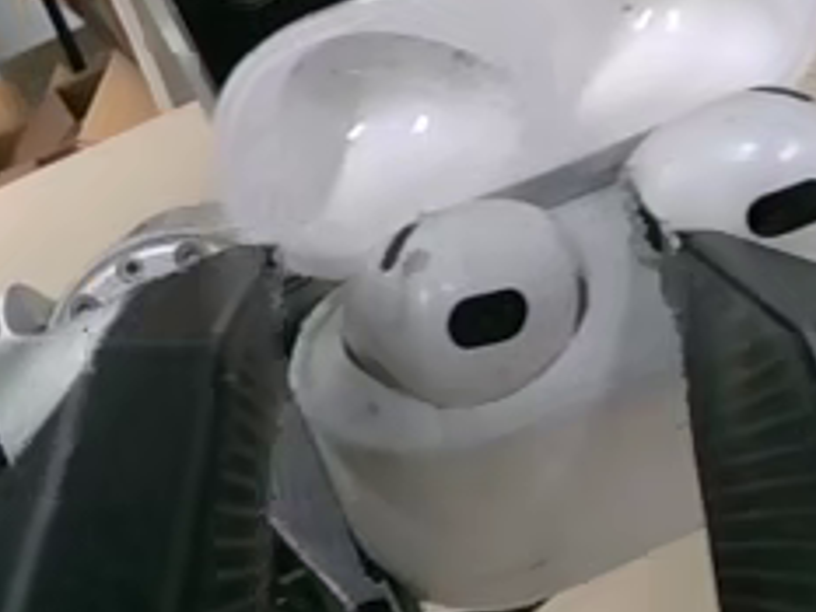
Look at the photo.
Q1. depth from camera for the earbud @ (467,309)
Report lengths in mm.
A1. About 113 millimeters.

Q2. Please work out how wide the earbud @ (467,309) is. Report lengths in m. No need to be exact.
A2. About 0.02 meters.

